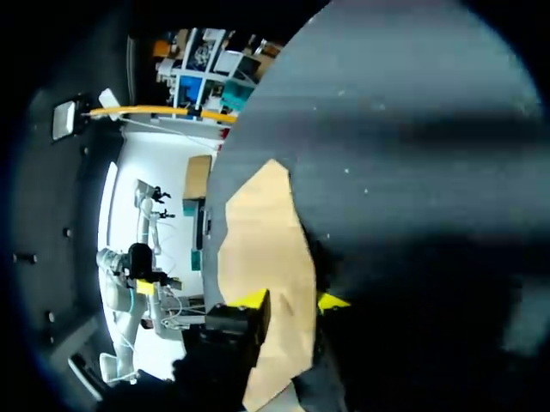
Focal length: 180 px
Given point <215, 136> and point <346, 142>, the farther one from the lens is point <215, 136>.
Of point <143, 147> and point <158, 302>, the more distant from the viewpoint is point <143, 147>.
Point <143, 147> lies at a distance from point <297, 223> of about 384.0 cm.
Out of point <266, 202> and point <184, 225>, the one further from the camera is point <184, 225>.
From the lens, point <297, 223> is about 11.8 cm away.
Measured in 3D, the distance from point <184, 225> to point <158, 302> is 176.0 cm.
